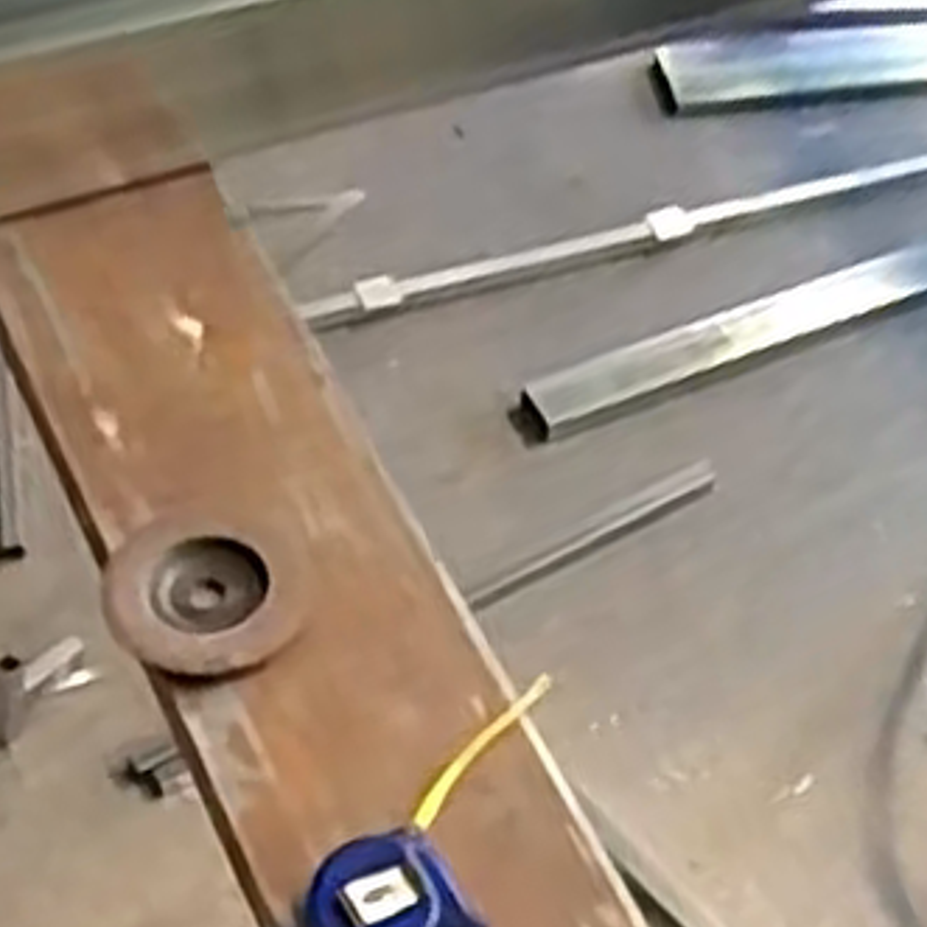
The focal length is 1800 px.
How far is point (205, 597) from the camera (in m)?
0.858
